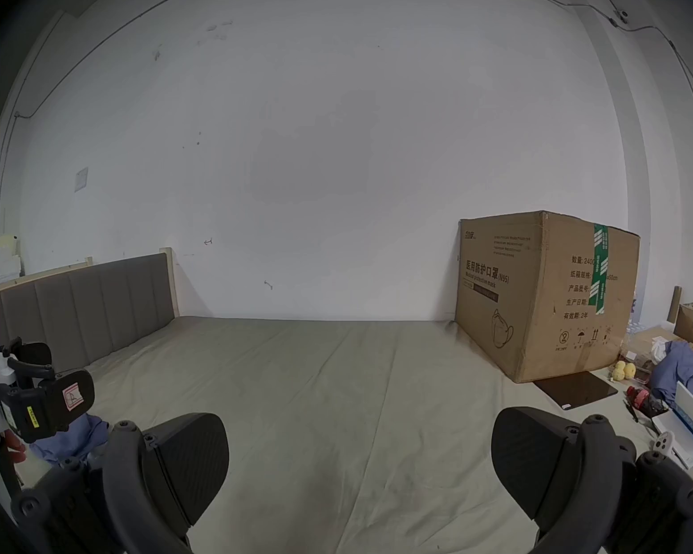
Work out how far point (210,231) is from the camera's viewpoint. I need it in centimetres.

117.5 cm

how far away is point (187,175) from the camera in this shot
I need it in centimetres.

113.3 cm

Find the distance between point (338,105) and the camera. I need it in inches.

40.6 in

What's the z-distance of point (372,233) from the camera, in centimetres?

113.0 cm

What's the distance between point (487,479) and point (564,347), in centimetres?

50.7 cm

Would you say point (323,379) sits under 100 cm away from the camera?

yes

